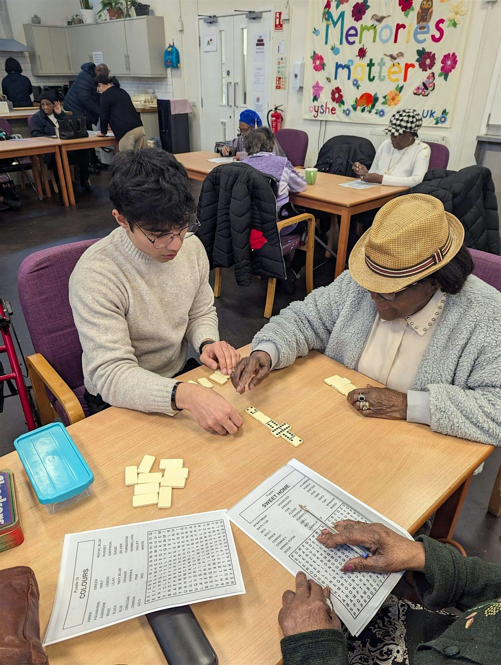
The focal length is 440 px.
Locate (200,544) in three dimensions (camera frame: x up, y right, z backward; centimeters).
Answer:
(-43, -10, -89)

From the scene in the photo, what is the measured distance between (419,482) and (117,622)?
712 millimetres

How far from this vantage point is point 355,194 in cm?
350

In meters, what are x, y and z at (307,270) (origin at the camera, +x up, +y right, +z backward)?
(0.53, 0.48, -3.74)

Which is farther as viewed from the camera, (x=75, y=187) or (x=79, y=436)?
(x=75, y=187)

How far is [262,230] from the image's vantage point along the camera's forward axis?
10.4ft

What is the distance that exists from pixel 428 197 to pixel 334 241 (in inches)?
132

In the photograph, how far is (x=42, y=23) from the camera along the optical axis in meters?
9.45

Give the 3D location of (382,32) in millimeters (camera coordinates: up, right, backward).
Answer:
(3327, 1466, -4902)

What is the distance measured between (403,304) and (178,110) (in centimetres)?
777

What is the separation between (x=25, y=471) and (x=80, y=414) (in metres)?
0.30

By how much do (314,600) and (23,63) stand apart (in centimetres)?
1209

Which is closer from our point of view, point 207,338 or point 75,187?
point 207,338

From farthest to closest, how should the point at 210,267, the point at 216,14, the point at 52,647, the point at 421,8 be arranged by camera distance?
1. the point at 216,14
2. the point at 421,8
3. the point at 210,267
4. the point at 52,647

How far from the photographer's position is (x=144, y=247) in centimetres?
131

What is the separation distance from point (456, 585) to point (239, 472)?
51 cm

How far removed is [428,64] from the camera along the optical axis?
183 inches

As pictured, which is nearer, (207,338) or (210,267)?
(207,338)

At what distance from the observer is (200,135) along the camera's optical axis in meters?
8.08

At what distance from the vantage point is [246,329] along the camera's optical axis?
332cm

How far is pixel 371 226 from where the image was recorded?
1276 mm

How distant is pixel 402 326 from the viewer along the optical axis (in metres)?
1.39

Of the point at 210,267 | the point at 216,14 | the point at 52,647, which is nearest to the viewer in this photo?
the point at 52,647
